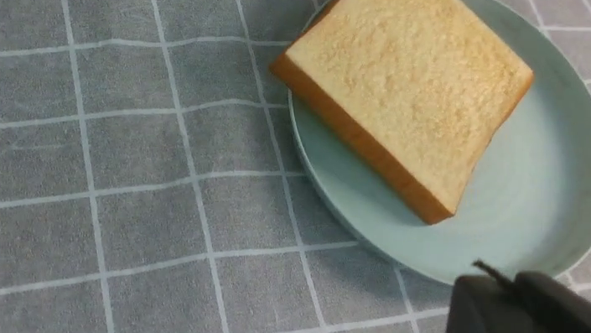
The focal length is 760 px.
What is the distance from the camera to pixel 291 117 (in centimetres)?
38.7

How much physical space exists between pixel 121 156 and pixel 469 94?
0.18 m

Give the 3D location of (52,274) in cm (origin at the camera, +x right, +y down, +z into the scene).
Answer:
(-10.5, 4.7, 32.2)

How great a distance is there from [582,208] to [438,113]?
0.11 metres

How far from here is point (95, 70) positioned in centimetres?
37.2

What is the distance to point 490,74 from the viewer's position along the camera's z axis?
422mm

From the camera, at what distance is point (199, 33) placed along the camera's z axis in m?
0.41

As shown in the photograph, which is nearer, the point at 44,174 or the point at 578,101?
the point at 44,174

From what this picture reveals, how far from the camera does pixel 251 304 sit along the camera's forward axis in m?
0.36

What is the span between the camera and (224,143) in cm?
38.6

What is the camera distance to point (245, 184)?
381mm

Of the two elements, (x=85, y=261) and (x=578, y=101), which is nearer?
(x=85, y=261)

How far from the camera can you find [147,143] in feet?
1.21

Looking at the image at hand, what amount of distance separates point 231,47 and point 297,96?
0.174 feet

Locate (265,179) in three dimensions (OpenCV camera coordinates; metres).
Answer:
(-0.015, 0.006, 0.384)

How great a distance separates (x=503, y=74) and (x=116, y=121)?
8.31 inches

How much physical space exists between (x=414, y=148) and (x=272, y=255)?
88 millimetres

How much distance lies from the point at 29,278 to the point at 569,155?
31.3cm

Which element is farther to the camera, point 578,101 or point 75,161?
point 578,101

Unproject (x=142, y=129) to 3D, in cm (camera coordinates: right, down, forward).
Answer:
(-7.6, -1.8, 37.1)

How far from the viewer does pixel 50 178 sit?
1.114ft
